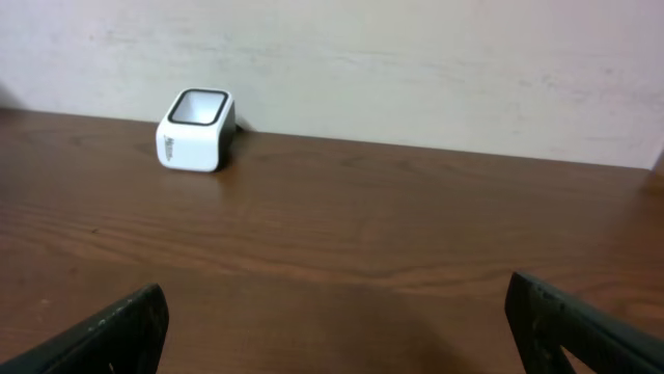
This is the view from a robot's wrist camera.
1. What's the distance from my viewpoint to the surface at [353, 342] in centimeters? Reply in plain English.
27.1 centimeters.
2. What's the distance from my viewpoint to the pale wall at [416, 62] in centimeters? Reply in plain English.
53.6 centimeters.
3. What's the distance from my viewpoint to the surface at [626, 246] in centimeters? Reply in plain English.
40.3 centimeters.
